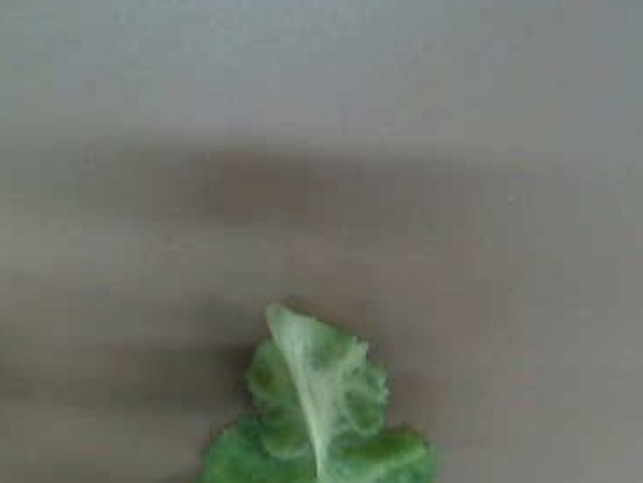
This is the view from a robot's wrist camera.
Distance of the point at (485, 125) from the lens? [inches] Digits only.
11.4
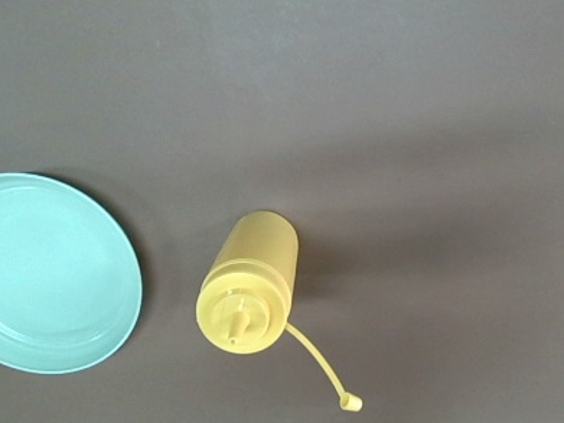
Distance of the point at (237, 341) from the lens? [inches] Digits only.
14.7
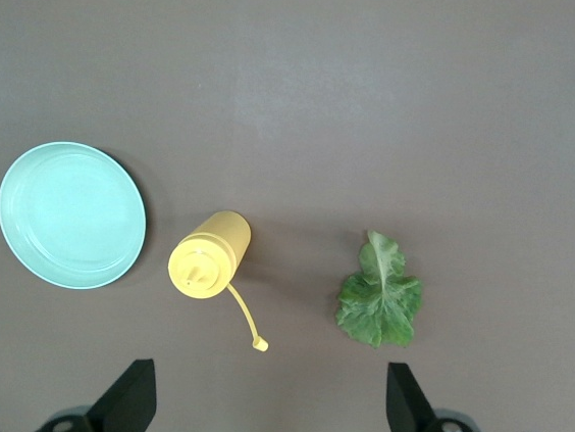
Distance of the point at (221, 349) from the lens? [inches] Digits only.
22.8
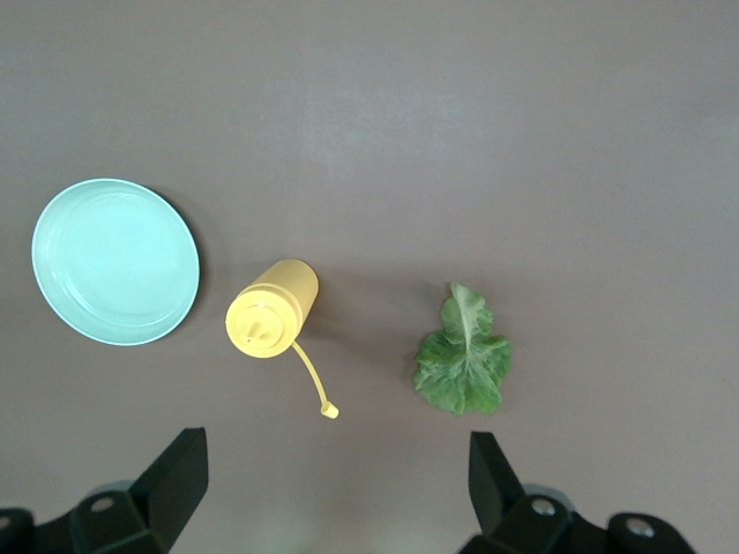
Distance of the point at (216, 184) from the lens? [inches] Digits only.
20.5
